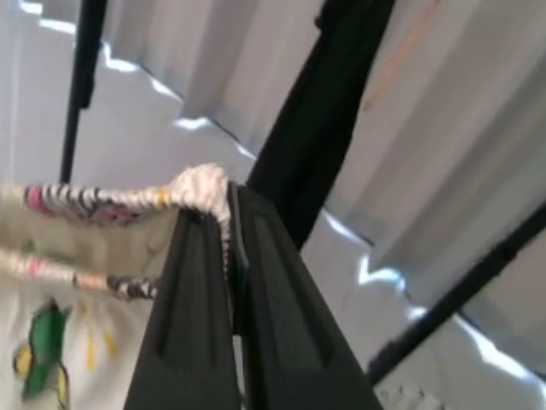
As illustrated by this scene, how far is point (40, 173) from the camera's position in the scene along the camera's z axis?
1.429 m

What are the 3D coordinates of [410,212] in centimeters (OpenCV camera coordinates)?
(36.8, 2.1, 154.9)

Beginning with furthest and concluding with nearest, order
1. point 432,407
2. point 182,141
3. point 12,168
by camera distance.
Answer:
point 182,141, point 12,168, point 432,407

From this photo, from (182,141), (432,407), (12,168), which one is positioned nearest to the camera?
(432,407)

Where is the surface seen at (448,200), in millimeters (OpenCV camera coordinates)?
(447, -10, 1489)

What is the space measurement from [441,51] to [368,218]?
21.20 inches

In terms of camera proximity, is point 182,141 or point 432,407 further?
point 182,141

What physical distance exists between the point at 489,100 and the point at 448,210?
0.305 meters

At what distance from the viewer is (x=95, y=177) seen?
150.7 cm

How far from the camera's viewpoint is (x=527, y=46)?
1.242 meters

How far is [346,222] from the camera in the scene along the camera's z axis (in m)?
1.734

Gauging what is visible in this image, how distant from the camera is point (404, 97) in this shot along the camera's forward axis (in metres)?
1.459

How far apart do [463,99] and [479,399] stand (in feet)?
2.509

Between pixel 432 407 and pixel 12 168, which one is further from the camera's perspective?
pixel 12 168

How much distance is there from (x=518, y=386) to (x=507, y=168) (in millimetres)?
612

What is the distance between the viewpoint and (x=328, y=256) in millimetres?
1624

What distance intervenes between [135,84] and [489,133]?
3.759 ft

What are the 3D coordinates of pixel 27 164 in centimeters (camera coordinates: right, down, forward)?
(-70.1, -11.7, 143.3)

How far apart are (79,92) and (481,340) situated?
127.5 centimetres

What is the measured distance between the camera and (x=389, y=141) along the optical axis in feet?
5.056

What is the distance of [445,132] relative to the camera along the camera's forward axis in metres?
1.442

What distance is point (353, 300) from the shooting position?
1534 mm

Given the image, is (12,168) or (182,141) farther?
(182,141)
